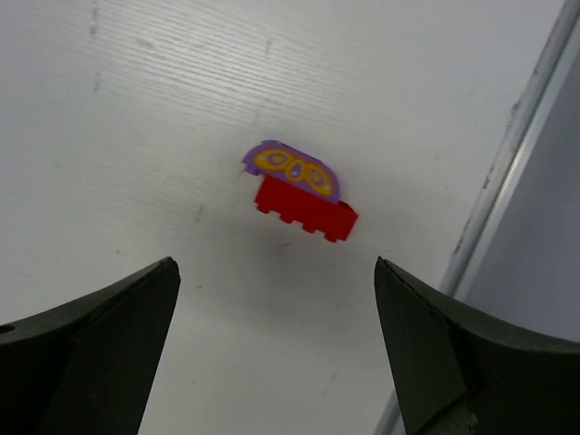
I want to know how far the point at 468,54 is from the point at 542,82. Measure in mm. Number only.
62

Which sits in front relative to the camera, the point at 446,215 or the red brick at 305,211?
red brick at 305,211

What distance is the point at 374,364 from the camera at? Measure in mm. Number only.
293

